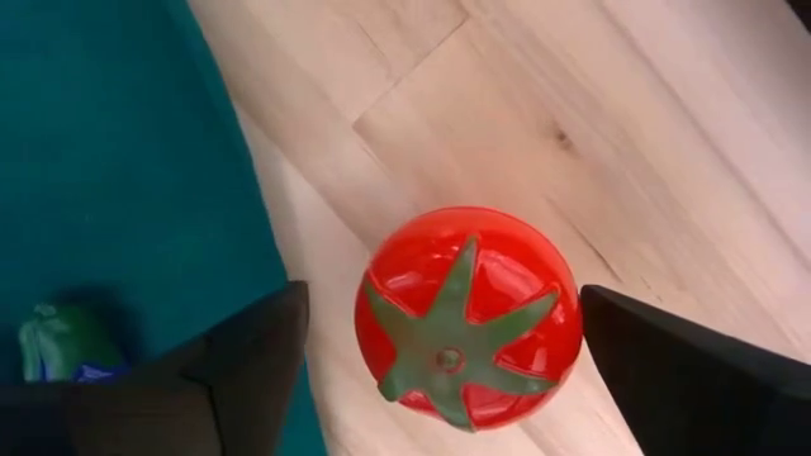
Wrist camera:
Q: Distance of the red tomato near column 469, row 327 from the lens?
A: 0.087 meters.
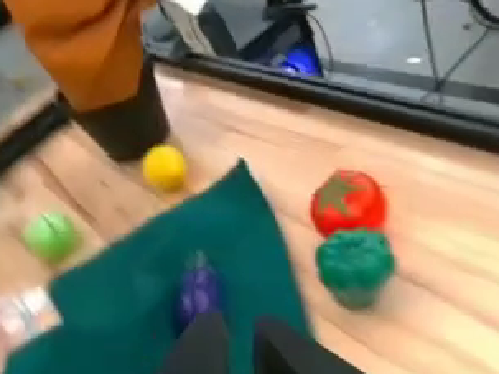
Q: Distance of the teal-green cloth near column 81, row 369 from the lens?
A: 0.323 meters.
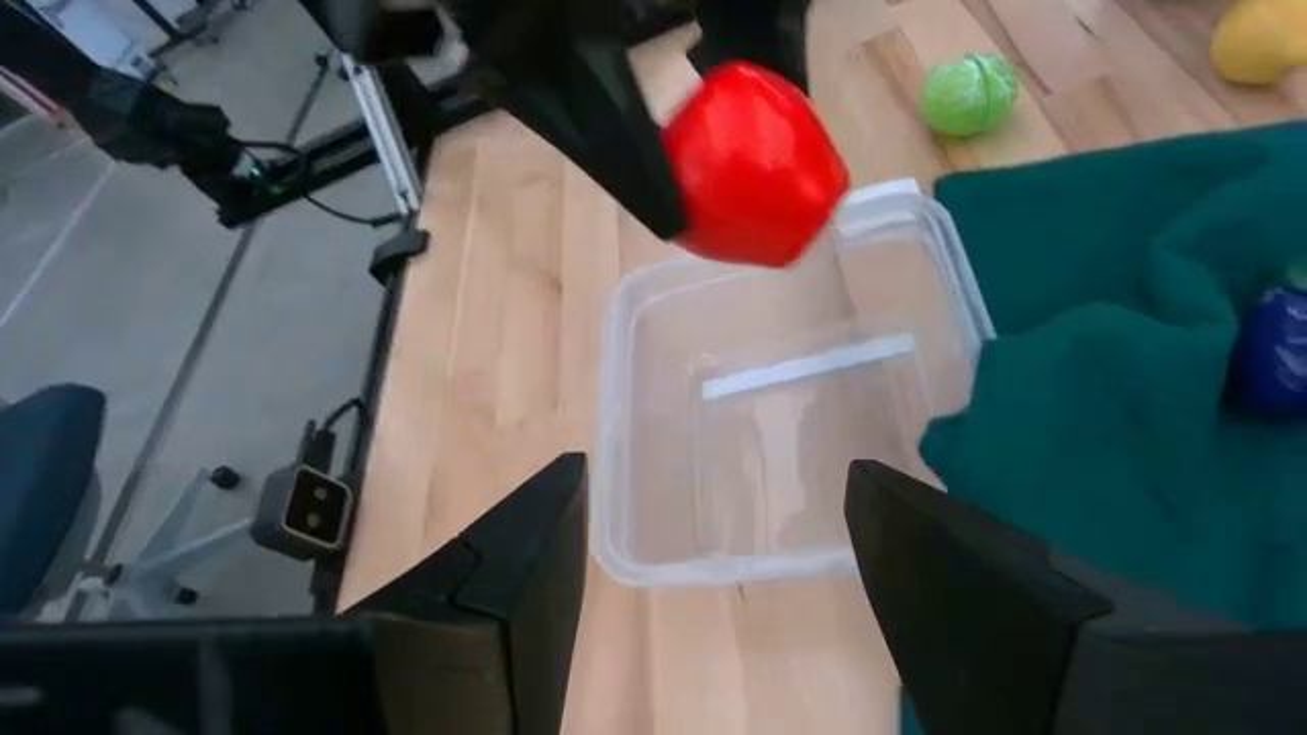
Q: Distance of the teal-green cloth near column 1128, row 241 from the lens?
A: 0.321 meters.
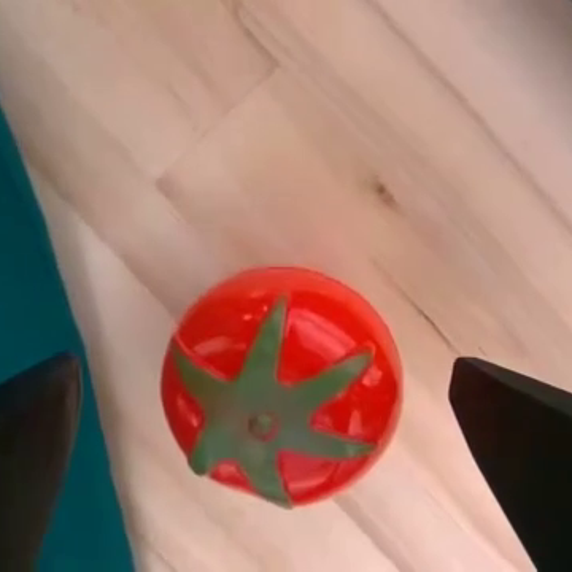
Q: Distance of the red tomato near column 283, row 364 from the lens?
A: 0.105 meters.
